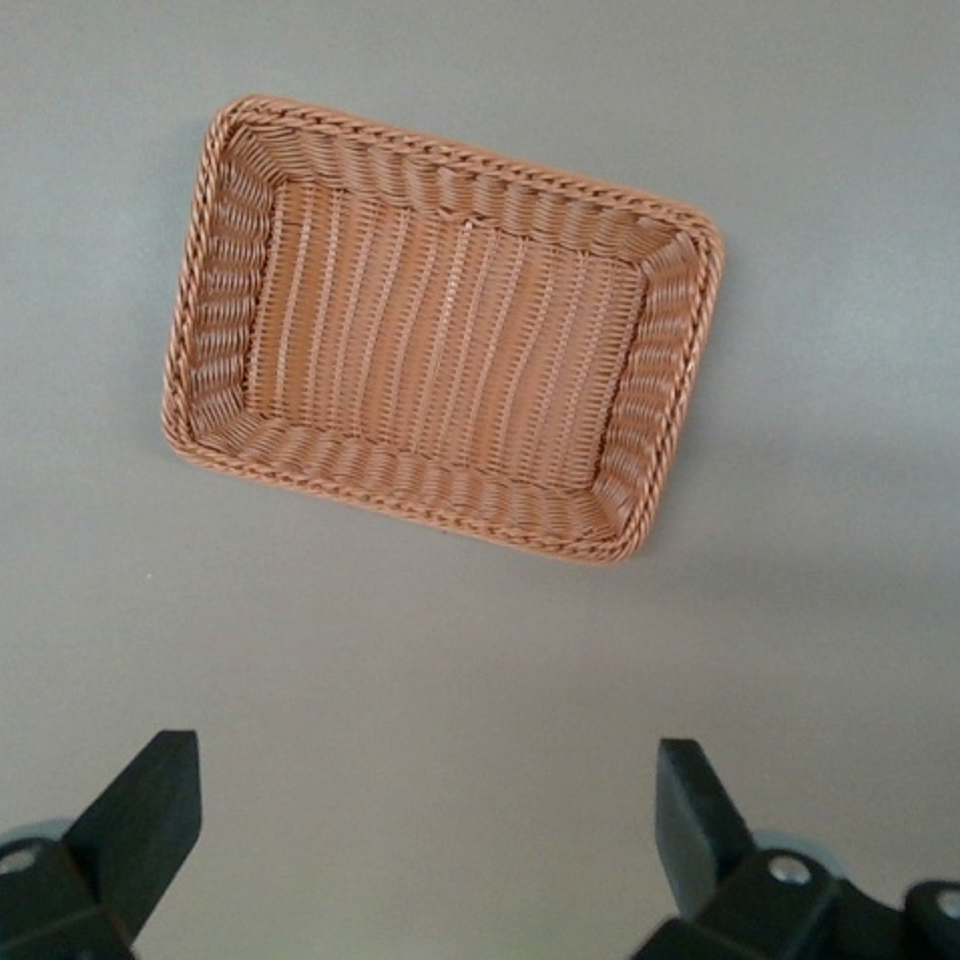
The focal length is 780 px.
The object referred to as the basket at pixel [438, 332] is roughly 34.5cm long.
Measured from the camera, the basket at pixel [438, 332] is 57.2cm away.
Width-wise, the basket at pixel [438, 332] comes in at 24.5cm.
